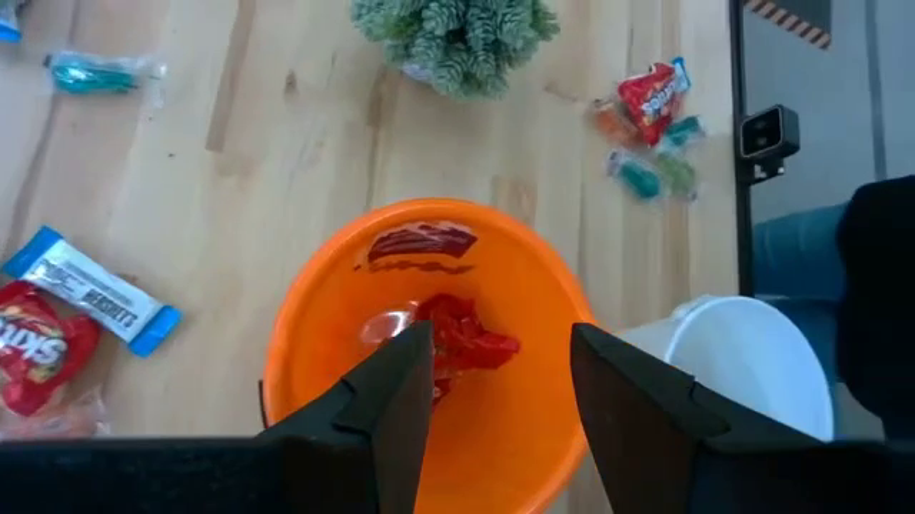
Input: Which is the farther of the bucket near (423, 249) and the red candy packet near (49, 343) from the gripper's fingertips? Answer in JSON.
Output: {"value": "red candy packet"}
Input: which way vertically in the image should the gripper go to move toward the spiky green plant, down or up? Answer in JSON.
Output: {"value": "up"}
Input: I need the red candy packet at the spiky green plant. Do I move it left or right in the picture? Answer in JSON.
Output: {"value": "right"}
